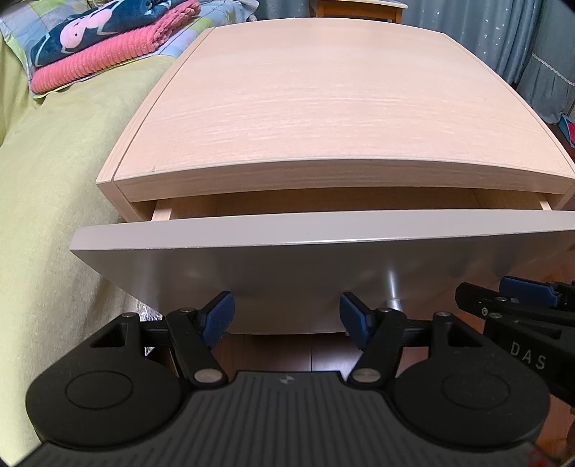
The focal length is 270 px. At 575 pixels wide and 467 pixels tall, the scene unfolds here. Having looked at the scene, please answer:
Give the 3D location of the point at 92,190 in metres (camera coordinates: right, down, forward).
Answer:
(-0.286, -0.066, 0.308)

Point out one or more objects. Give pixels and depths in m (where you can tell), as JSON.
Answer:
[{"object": "yellow-green cover", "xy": [54, 215]}, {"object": "silver handle", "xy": [391, 287], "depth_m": 0.143}]

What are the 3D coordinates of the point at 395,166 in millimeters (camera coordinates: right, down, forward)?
(58, -40, 142)

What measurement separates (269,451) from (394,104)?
200 mm

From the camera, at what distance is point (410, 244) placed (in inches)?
4.12

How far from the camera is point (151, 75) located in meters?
0.44

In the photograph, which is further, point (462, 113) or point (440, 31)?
point (440, 31)

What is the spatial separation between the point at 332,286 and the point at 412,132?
0.11m

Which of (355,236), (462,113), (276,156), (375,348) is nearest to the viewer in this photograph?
(375,348)

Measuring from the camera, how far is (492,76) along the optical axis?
21.3cm

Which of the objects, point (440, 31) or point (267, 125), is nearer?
point (267, 125)

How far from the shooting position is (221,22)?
30.01 inches

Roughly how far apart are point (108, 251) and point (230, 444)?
0.361 feet

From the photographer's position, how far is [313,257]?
0.11 meters

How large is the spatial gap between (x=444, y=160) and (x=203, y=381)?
15.7cm

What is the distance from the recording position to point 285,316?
0.592ft

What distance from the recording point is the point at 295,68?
0.662 ft

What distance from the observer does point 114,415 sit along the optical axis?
0.04m
